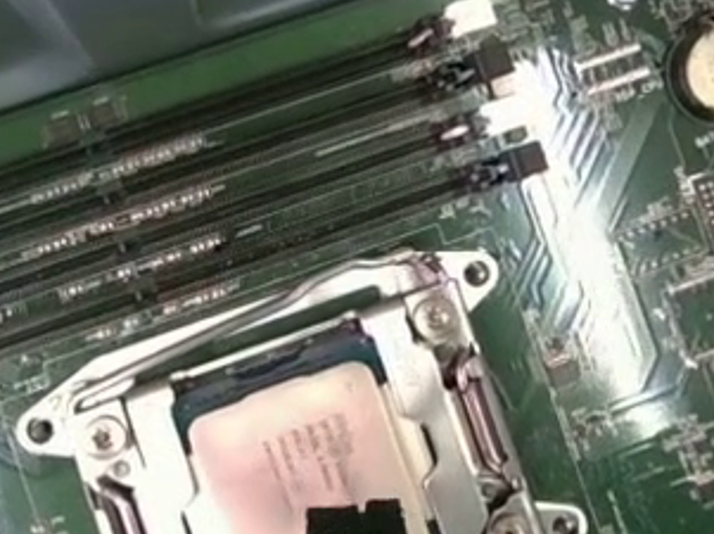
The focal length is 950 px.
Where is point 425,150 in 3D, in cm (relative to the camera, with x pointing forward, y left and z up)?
(19.4, -1.4, 2.4)

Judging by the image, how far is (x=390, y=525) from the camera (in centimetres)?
15.1

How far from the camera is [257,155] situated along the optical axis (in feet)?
0.63

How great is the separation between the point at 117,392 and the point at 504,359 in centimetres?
8.0

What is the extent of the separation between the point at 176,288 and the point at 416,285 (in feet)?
0.16

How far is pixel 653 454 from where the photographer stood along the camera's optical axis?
0.21m

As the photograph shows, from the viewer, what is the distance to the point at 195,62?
0.19m

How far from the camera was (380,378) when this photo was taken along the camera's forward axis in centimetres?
19.2

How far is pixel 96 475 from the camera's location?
18.6 centimetres

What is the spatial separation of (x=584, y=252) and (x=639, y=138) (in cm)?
2.8

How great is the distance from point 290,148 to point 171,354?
48 millimetres

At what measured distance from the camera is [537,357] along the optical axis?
0.20 metres

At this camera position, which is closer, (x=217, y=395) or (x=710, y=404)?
(x=217, y=395)

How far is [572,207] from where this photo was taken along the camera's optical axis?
20.3cm

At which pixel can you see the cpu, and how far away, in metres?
[290,456], 0.188 metres

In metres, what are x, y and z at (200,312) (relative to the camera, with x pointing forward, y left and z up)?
(0.191, 0.032, -0.009)

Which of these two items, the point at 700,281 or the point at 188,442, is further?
the point at 700,281
